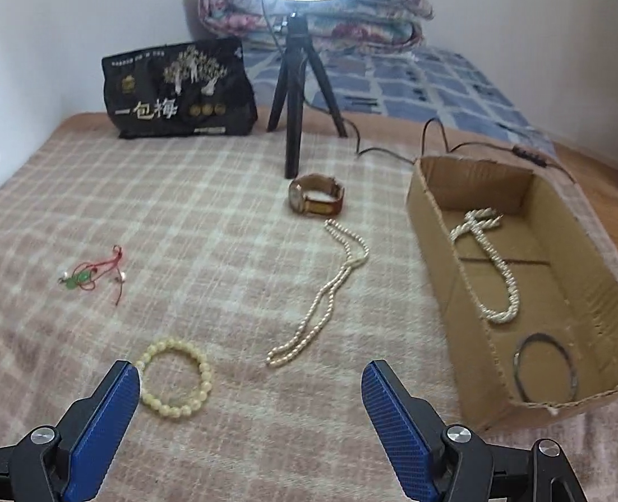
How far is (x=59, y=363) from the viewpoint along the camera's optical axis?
0.214 m

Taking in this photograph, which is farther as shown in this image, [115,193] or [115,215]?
[115,193]

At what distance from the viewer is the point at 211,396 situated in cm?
21.3

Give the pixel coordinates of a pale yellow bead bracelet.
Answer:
[176,383]

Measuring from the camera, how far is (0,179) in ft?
1.347

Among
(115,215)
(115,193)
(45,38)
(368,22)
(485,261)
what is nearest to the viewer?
(485,261)

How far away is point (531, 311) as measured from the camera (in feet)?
0.878

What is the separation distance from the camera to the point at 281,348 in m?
0.243

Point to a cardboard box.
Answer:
[432, 203]

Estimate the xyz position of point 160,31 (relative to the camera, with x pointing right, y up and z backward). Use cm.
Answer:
(-40.5, 66.3, -80.3)

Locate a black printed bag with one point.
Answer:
(179, 91)

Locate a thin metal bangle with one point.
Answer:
(545,365)

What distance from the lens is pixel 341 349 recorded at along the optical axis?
0.803 ft

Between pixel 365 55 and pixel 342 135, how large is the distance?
693 mm

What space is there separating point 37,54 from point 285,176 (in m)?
0.547

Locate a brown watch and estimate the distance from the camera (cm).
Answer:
(315, 196), 38.1 cm

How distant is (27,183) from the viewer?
0.407 m

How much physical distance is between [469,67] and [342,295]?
3.982 ft

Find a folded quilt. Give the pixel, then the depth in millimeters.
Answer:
(370,21), 922 millimeters

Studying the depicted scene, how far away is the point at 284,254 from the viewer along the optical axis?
12.27 inches

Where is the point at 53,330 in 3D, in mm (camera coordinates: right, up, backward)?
(-220, -68, -235)

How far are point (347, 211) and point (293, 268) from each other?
0.102m

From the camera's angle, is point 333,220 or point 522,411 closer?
point 522,411
